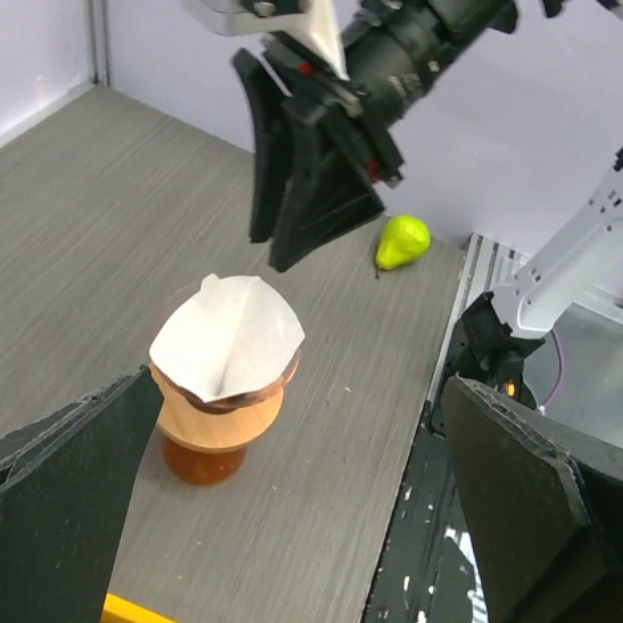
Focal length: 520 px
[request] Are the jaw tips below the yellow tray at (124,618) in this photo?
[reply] No
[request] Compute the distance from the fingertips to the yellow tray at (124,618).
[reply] About 0.361 m
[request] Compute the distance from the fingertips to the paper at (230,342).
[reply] About 0.245 m
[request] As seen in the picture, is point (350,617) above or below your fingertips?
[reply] Below
